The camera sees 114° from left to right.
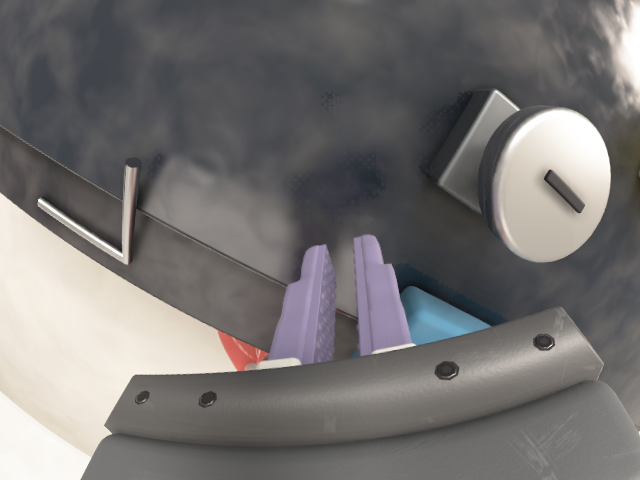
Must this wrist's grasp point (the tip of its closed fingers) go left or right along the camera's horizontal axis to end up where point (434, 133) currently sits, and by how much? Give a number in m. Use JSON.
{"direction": "right", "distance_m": 0.051}

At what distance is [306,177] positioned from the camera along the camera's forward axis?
0.176 meters

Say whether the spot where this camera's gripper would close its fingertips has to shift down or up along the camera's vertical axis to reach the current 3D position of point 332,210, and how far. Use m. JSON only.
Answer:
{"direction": "up", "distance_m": 0.026}

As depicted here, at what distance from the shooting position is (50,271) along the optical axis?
1168mm

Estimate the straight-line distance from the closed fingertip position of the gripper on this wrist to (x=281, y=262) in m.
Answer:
0.057

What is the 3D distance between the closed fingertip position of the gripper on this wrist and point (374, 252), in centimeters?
2.6

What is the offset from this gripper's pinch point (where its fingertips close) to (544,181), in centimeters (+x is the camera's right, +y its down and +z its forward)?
(7.4, -3.1, -5.2)

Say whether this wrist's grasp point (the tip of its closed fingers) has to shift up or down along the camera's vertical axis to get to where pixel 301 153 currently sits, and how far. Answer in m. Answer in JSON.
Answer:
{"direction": "up", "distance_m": 0.056}

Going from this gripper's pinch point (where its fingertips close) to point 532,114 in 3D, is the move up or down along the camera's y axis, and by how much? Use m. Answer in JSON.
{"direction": "up", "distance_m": 0.055}

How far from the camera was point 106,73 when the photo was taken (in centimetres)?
15.1

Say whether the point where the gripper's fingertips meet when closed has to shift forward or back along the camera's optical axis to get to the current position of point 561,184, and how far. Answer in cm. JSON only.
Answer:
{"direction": "back", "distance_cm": 5.5}

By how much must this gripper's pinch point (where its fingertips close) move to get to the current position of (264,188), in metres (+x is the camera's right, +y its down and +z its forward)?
(-0.043, -0.038, 0.027)

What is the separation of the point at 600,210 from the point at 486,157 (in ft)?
0.203

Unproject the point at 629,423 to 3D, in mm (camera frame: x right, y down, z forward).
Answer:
(49, 29, 27)

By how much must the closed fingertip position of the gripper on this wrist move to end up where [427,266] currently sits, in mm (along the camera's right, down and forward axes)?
(56, 8, 43)

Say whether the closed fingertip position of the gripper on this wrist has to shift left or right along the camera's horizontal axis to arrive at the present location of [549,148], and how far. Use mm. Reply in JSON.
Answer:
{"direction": "right", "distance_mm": 74}

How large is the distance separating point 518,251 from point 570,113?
0.195ft

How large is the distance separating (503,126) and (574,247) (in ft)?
0.204

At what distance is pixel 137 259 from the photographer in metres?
0.218

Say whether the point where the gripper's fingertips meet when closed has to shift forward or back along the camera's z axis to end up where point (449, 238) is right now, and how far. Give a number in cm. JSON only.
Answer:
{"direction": "forward", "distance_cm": 3.5}
